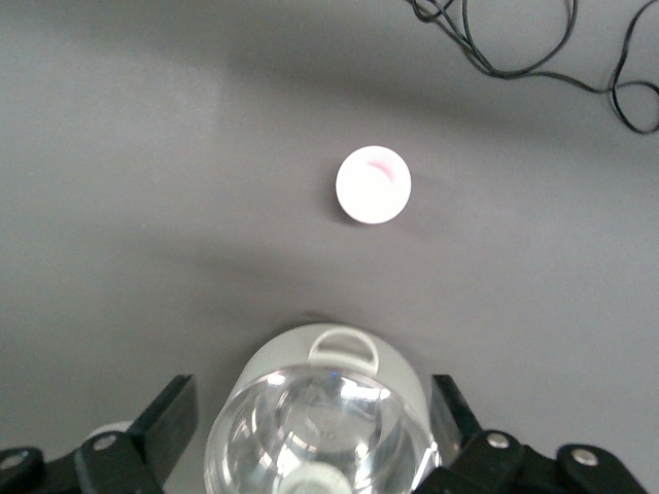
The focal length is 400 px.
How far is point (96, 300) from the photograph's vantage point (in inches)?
21.29

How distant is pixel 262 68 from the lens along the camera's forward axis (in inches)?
18.75

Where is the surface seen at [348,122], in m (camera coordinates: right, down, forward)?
(0.019, -0.151, 0.479)

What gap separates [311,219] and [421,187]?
14.1 centimetres

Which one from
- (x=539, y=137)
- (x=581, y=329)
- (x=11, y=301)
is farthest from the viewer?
(x=11, y=301)

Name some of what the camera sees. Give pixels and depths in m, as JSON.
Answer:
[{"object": "grey pot", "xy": [320, 423], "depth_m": 0.522}]

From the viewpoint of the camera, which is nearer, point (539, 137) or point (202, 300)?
point (539, 137)

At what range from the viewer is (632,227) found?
1.546ft

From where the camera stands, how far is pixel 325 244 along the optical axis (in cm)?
50.4

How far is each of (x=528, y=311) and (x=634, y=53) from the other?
31.6 cm

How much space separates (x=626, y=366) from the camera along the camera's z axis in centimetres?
49.8

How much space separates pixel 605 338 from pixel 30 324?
2.525 ft

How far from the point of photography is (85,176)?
20.24 inches

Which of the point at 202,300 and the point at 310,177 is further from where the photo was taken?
the point at 202,300

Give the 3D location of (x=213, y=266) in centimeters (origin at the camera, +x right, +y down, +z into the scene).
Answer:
(-15.5, 2.3, 52.0)

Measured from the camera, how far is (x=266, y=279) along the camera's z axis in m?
0.517

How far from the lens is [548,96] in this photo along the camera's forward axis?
17.97 inches

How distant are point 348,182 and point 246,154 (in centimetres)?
13.3
